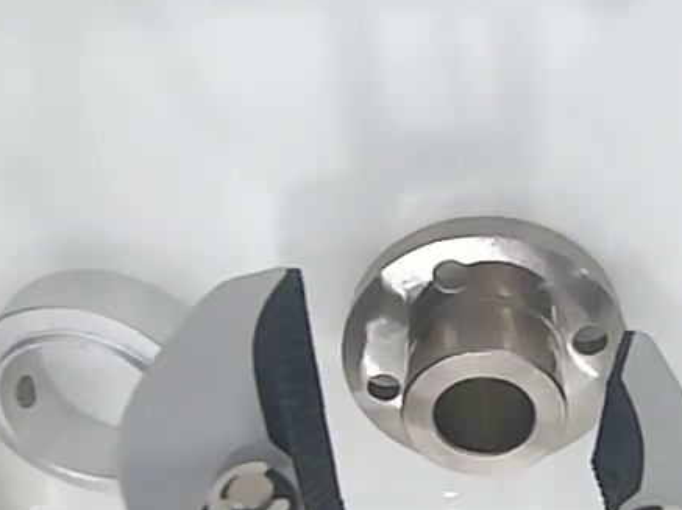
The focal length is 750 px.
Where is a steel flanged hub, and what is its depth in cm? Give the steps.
Pixel: (483, 371)
Opposite edges: (442, 467), (517, 222)
Span in the image = √((517 − 442)² + (467 − 222)²) = 256 px
Physical span ≈ 4.6 cm
Depth = focal length × physical span ÷ span in the image = 750 × 4.6 ÷ 256 = 13.5 cm
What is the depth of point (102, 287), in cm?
14.2
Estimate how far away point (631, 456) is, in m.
0.104
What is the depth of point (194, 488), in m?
0.088
